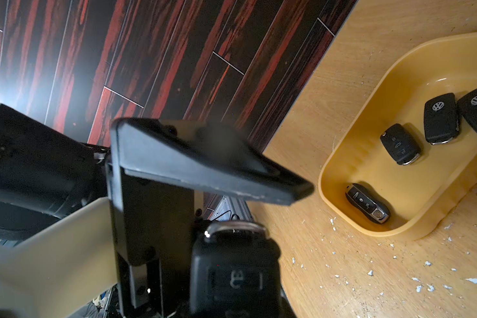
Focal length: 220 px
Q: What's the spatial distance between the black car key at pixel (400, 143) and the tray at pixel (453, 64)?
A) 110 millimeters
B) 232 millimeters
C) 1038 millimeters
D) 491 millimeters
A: A
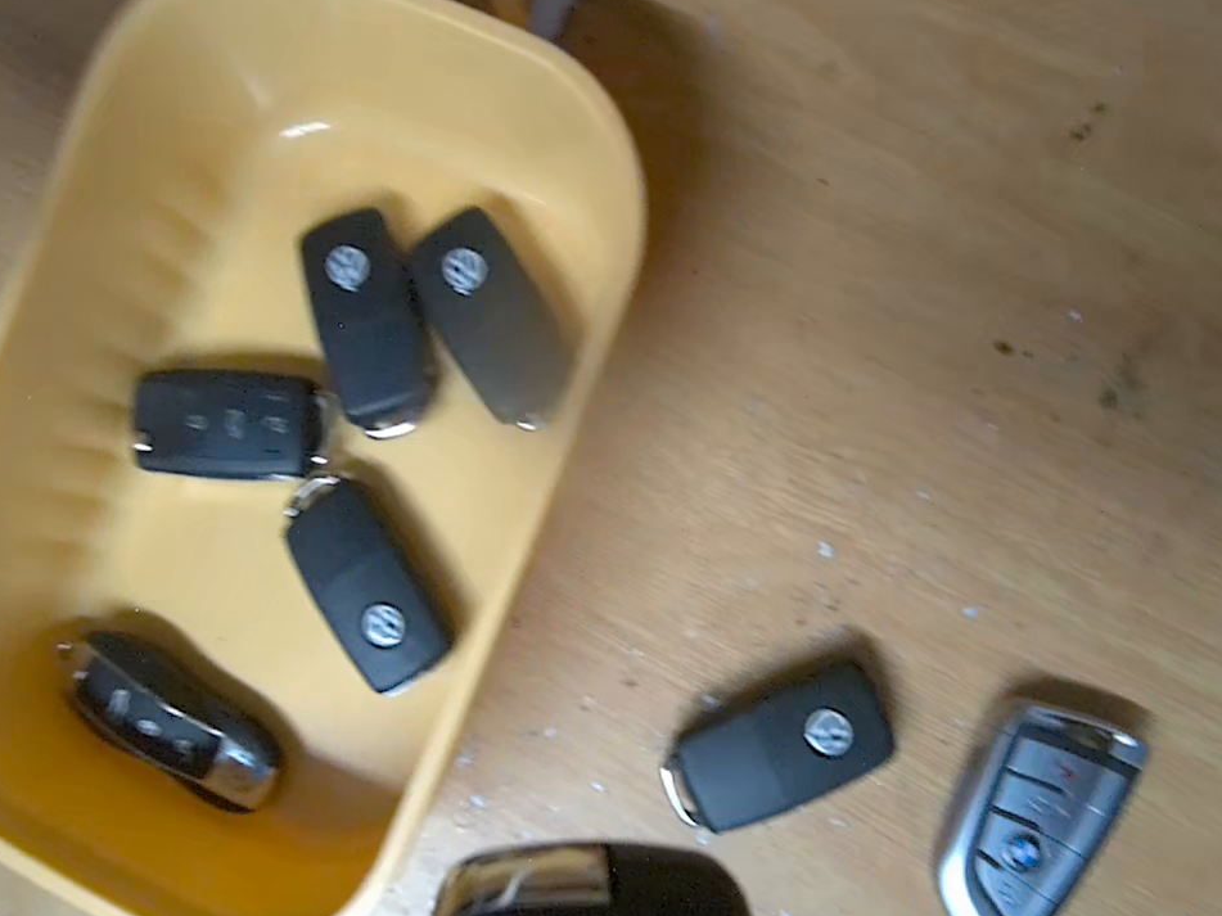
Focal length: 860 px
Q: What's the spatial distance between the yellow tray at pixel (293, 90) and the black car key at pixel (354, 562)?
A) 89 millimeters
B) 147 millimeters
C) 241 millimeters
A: B
